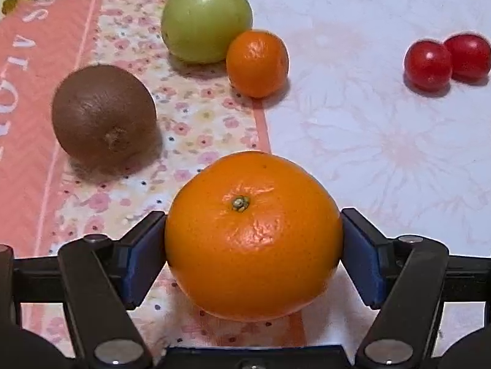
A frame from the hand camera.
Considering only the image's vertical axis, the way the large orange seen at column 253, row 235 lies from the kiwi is down.
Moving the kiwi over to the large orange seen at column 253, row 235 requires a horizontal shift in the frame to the right.
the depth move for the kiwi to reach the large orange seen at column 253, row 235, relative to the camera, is closer
